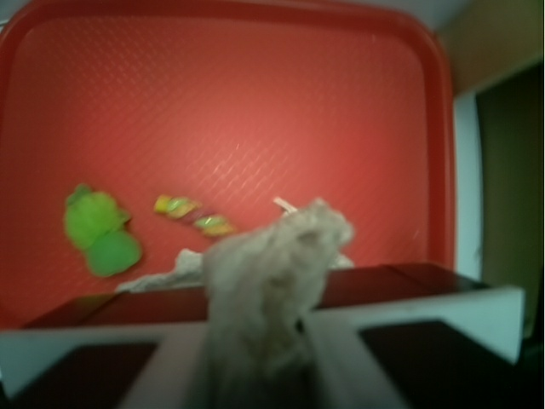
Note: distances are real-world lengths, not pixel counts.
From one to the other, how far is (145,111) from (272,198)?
127mm

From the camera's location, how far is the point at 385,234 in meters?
0.247

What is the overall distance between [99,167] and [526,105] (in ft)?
1.158

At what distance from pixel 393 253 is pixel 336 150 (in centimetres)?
10.5

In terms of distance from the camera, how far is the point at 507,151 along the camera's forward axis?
23.2 centimetres

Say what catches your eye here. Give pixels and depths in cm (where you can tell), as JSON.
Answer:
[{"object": "white paper", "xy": [267, 290]}, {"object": "tray", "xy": [255, 102], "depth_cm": 23.7}]

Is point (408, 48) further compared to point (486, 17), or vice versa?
point (408, 48)

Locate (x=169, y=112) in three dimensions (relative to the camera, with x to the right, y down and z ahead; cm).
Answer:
(-7.3, -7.9, 22.8)

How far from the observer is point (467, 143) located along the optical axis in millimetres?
264

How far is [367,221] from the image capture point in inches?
9.66

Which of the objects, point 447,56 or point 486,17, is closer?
point 486,17

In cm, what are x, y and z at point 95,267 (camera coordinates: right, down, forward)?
(-11.7, 4.3, 19.7)

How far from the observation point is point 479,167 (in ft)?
0.863

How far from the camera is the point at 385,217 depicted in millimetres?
248

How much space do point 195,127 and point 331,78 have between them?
5.04 inches

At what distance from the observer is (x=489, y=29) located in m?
0.194

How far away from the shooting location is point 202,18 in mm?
234
